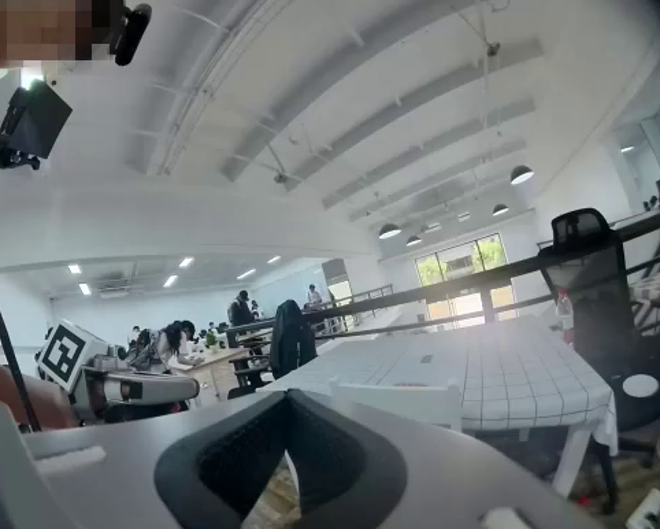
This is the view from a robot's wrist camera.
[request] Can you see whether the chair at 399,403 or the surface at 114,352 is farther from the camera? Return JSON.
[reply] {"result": "chair at 399,403"}
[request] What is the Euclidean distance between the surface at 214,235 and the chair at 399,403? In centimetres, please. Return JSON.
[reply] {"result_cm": 337.3}
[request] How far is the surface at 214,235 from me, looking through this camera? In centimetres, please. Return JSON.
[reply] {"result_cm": 301.4}
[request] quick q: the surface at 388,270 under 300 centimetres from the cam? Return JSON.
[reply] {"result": false}
